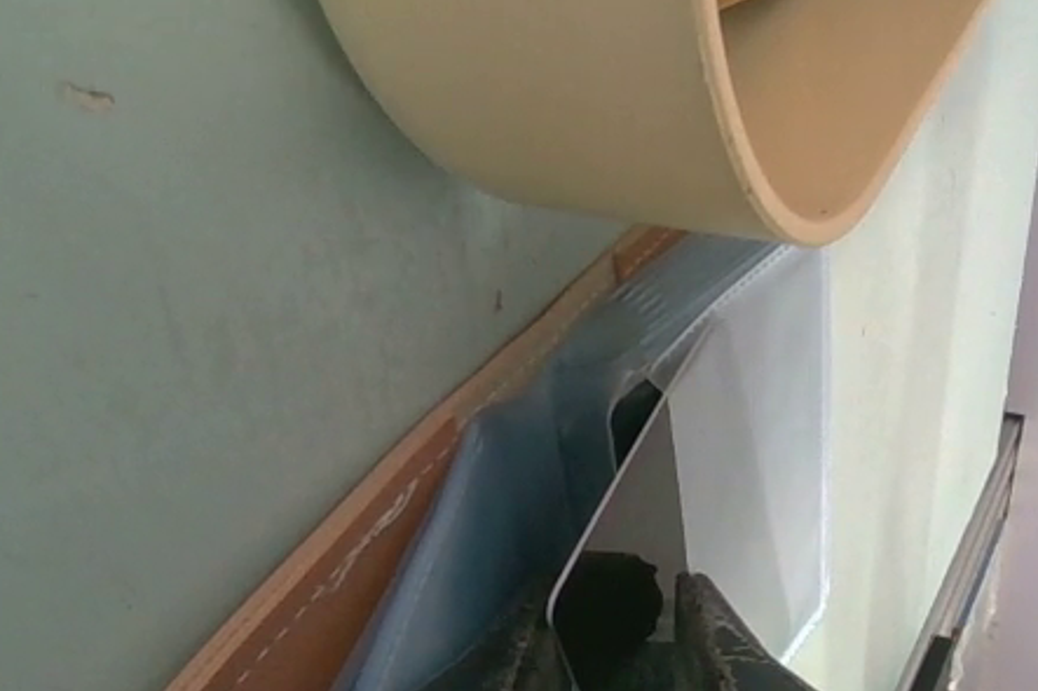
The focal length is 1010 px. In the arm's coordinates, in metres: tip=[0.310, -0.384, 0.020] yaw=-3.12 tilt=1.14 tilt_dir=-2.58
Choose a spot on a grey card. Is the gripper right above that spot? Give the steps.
Grey card: pixel (638, 502)
Spot straight below the gripper: (615, 589)
Gap right in the image ≈ -0.004 m
Gap up in the image ≈ 0.017 m
Image right, in the arm's axes = (cos(yaw), sin(yaw)) = (cos(-3.12), sin(-3.12)) = (-1.000, -0.022)
Image up, in the arm's axes = (-sin(yaw), cos(yaw)) = (0.022, -1.000)
Move = gap right × image right + gap up × image up = -0.004 × (-1.000, -0.022) + 0.017 × (0.022, -1.000) = (0.004, -0.017) m
New position = tip + move = (0.310, -0.384) + (0.004, -0.017) = (0.314, -0.401) m
Length of the move = √(0.004² + (-0.017)²) = 0.017 m
Lined up (within 0.02 m)? 0.017 < 0.02, so yes
